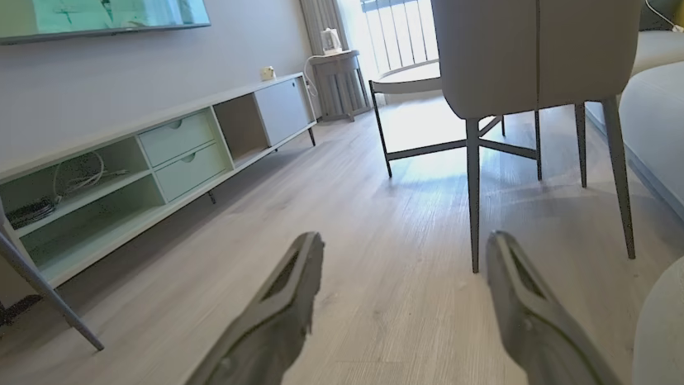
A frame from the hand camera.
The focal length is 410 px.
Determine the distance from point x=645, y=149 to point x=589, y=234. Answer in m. about 0.345 m
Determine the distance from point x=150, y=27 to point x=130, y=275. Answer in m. about 1.379 m
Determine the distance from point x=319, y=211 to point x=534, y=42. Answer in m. about 1.241 m
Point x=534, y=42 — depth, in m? about 0.780 m
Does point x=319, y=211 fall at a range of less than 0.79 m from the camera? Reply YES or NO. NO
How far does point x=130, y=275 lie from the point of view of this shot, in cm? about 175.8 cm
